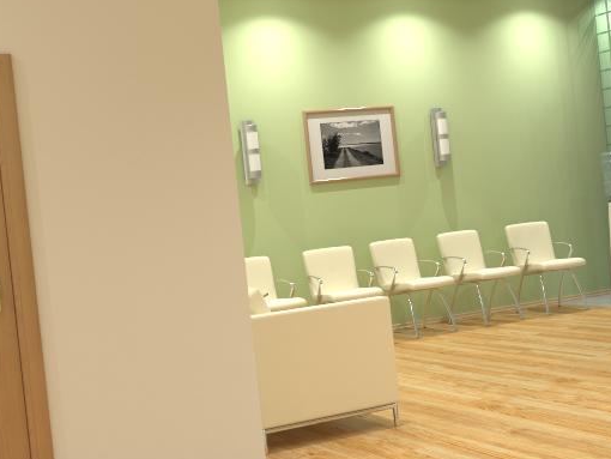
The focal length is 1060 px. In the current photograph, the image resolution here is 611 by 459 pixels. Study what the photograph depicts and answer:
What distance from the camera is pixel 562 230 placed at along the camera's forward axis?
11.3m

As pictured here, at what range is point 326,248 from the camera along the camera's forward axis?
9849mm

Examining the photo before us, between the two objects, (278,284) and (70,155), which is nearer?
(70,155)

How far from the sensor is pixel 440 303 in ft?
34.8

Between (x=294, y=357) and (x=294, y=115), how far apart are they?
4503 millimetres

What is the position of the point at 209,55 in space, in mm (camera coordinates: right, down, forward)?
(-469, -844, 5140)

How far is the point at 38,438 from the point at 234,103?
5.39 meters

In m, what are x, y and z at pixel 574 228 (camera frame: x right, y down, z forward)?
(2.86, -0.01, 11.40)

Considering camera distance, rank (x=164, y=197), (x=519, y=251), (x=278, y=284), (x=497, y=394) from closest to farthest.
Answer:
(x=164, y=197) → (x=497, y=394) → (x=278, y=284) → (x=519, y=251)

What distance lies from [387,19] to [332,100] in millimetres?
1028

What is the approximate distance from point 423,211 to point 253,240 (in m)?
1.86

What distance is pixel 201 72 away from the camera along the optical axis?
512 cm

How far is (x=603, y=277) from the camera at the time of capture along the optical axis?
1156 centimetres

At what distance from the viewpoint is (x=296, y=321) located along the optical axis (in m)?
5.79

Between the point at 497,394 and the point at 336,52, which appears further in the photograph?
the point at 336,52

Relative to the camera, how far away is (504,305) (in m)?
11.0

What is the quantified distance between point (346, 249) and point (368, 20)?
2.26 metres

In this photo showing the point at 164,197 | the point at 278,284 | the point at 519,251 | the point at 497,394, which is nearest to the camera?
the point at 164,197

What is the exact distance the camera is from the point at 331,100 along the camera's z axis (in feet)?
33.2

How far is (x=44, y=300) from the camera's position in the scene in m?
4.75

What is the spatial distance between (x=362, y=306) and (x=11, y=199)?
2.16 meters

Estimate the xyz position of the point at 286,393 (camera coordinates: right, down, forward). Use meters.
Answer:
(-0.10, 0.89, 5.76)

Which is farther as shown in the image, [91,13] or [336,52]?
[336,52]
